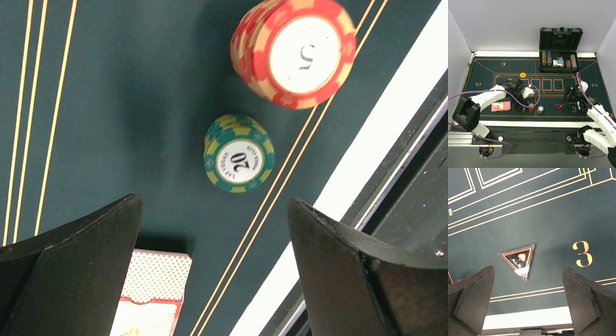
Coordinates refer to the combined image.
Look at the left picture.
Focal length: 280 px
Query: The pink-red-backed card pack at <152, 290> or pixel <361, 302>: which one is nearer the camera?
Result: Pixel <361, 302>.
Query: Is it the case that pixel <432, 165> is closer to the camera than pixel <114, 193>?
Result: No.
Query: Can you tell how far pixel <103, 193> is from the camera? A rough figure will do. Write numbers in words.
Result: One hundred ninety millimetres.
Query: Depth estimate for pixel <252, 106>, please. A rough figure will do. Write numbers in words.
Result: One hundred seventy-seven millimetres.
